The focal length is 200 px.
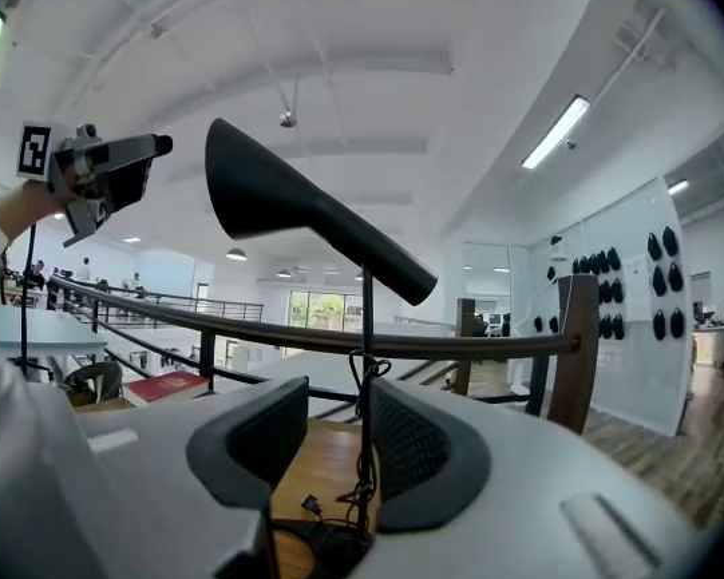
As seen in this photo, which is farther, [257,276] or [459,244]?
[257,276]

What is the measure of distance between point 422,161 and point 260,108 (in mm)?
3082

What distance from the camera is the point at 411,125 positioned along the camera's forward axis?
2.763m

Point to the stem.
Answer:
(366, 346)

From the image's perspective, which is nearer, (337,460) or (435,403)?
(435,403)

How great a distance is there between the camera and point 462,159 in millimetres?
2016

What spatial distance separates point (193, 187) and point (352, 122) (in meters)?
4.512

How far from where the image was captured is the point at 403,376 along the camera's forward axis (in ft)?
6.819

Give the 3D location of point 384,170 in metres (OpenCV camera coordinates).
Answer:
(0.524, -2.499, 3.914)

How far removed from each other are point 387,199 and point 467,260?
2465mm

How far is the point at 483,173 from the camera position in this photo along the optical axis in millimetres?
1589

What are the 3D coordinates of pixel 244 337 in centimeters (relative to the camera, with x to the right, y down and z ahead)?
(-51.9, 22.0, 80.2)

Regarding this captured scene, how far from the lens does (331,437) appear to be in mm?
558

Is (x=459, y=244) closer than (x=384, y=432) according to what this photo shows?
No

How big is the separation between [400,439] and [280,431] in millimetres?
56

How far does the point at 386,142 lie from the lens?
10.428 feet

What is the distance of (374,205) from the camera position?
5.099 meters

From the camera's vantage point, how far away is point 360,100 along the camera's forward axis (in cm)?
231.9
